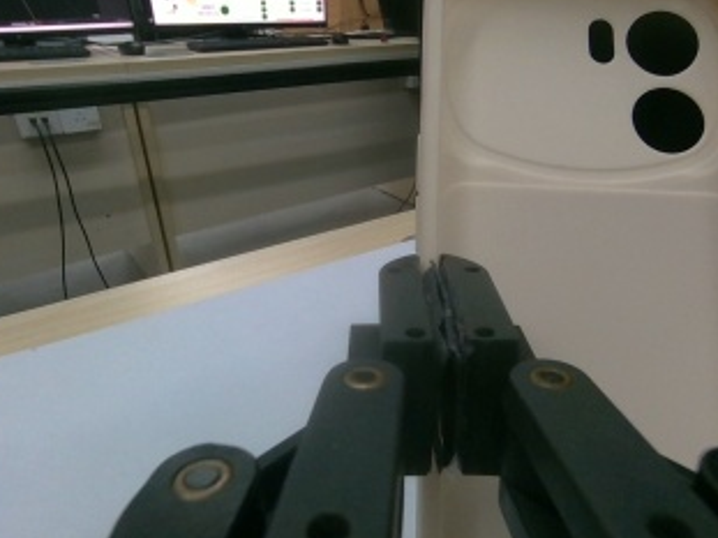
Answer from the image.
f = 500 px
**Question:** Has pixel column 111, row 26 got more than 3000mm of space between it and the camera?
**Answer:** No

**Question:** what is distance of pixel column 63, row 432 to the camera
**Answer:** 282mm

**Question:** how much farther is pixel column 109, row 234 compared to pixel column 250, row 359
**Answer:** 1053mm

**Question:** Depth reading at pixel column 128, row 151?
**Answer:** 1337mm

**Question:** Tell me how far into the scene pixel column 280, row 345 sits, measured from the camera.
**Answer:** 348mm

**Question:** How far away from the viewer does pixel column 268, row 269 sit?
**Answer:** 477mm

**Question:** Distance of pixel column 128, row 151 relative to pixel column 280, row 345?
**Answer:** 1190mm

